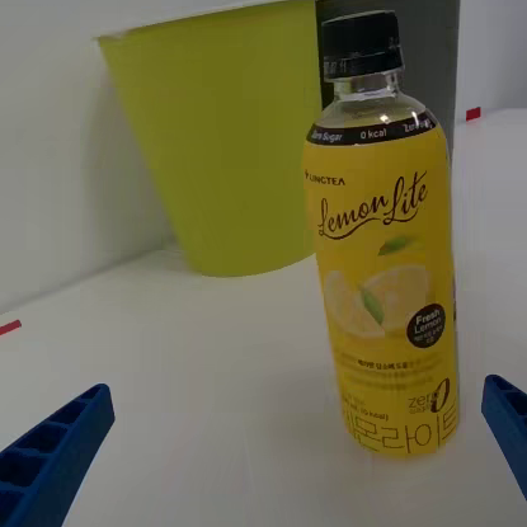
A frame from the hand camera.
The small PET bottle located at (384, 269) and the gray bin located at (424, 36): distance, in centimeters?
Somewhere around 38.6 centimeters.

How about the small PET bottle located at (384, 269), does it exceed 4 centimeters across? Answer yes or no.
Yes

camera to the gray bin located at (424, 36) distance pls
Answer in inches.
Close to 19.8 inches.

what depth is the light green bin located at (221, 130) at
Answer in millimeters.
Maybe 411 millimeters.

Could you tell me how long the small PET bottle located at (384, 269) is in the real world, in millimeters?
About 202 millimeters.

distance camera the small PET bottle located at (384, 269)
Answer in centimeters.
Roughly 20.6 centimeters.

